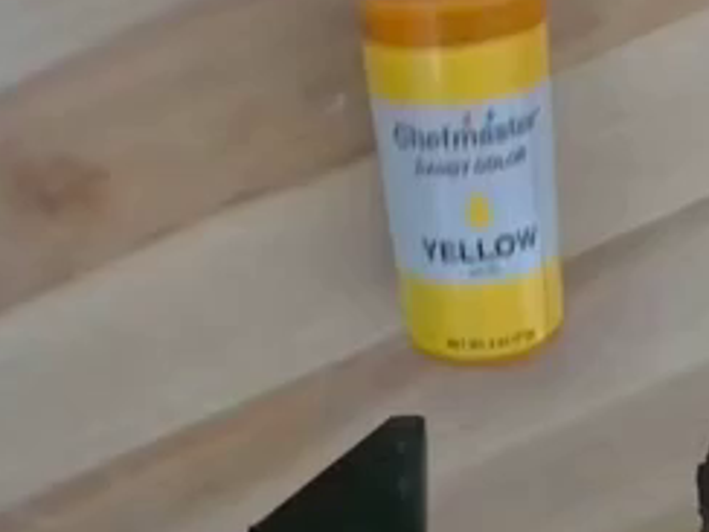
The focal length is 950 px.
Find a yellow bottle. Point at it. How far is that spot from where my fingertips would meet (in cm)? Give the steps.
Where the fingertips would meet: pixel (578, 464), depth: about 11.0 cm
Yellow bottle: pixel (460, 178), depth: about 17.0 cm
Forward = object depth - fingertip depth = 17.0 - 11.0 = 6.0 cm
Right of the fingertips: about -1.6 cm
Down from the fingertips: about -4.1 cm
Straight-line distance = sqrt(forward^2 + right^2 + down^2) = sqrt(6.0^2 + (-1.6)^2 + (-4.1)^2) = 7.4 cm
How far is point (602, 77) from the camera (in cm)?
20.4
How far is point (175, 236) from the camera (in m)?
0.199
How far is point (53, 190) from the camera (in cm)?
18.9
